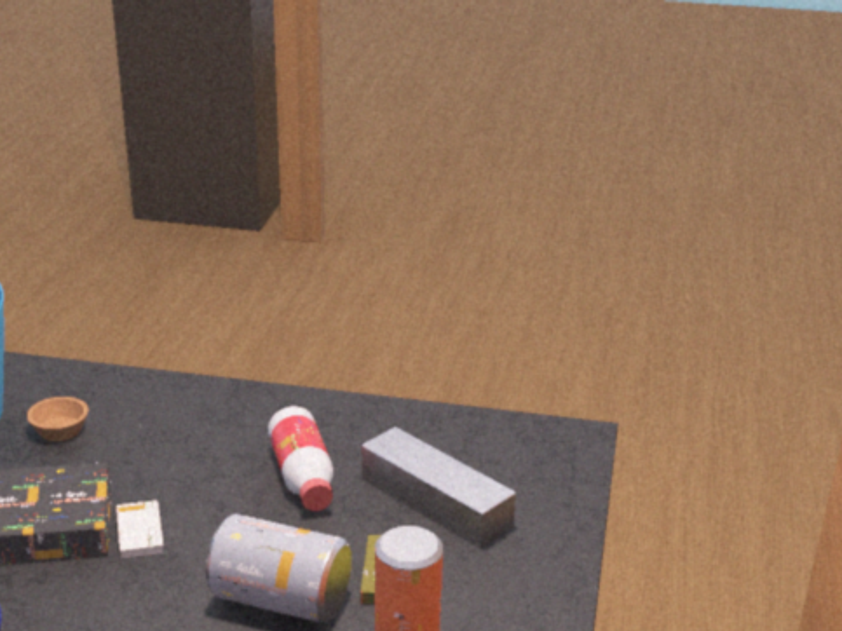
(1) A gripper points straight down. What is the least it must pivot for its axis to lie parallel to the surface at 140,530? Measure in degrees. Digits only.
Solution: 90
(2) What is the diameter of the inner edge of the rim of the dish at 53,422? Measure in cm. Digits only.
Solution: 5.4
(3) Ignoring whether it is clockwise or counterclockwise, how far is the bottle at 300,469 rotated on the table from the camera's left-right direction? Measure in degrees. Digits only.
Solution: 74
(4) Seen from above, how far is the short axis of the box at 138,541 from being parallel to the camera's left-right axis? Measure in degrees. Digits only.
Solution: 14
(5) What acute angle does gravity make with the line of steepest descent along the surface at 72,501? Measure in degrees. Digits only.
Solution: 90
